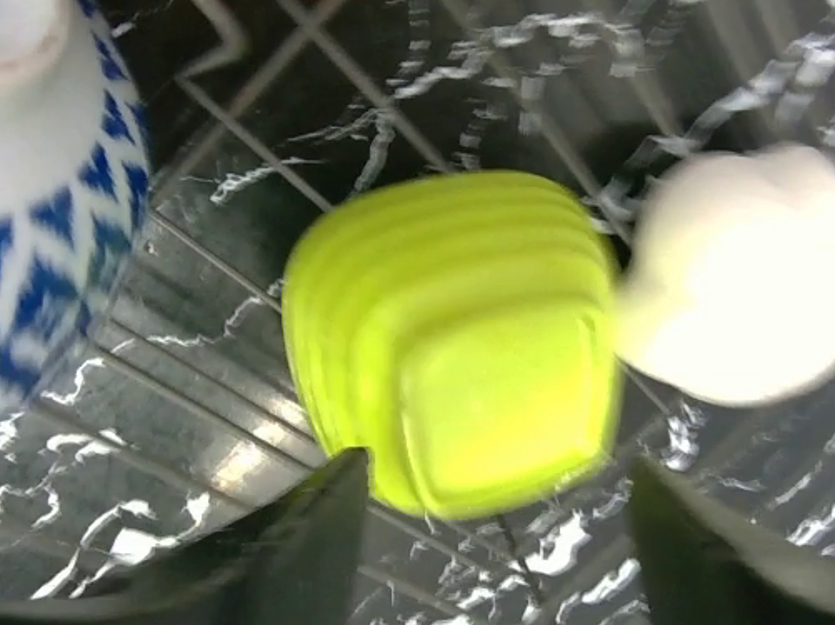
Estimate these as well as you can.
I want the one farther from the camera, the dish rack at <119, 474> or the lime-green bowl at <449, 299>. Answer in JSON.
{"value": "dish rack"}

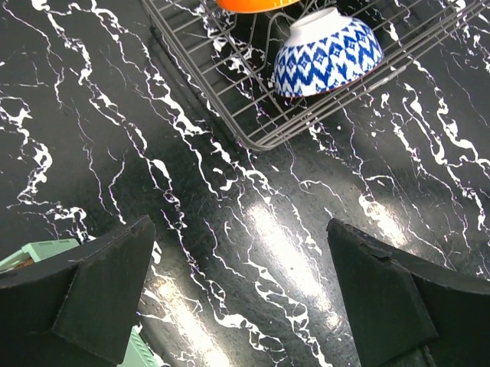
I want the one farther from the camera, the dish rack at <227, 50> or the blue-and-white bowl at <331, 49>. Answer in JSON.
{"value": "dish rack"}

